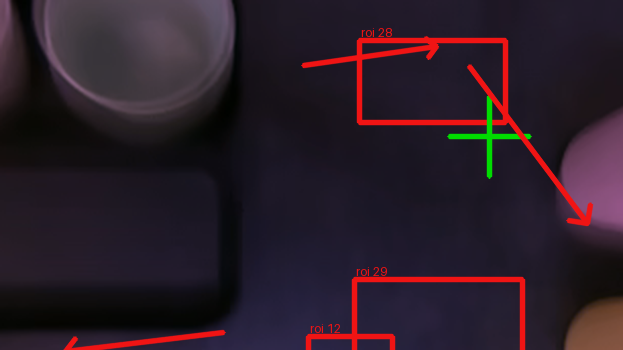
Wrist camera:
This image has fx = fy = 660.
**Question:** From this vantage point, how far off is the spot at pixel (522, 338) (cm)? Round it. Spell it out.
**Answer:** Thirty-seven centimetres

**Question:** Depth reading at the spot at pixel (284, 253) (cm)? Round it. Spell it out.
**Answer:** Thirty-four centimetres

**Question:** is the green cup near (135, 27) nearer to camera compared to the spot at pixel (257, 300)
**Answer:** Yep

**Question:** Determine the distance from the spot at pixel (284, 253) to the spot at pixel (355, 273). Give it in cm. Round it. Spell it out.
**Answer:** Four centimetres

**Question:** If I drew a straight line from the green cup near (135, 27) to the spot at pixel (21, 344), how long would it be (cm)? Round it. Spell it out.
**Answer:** Sixteen centimetres

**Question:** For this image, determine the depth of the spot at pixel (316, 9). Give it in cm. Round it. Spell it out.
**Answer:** Thirty-six centimetres

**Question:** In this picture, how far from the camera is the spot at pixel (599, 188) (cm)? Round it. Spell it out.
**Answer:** Thirty-four centimetres

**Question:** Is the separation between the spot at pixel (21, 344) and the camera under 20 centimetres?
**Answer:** Nope

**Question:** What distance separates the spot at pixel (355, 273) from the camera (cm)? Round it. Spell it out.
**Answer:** Thirty-five centimetres

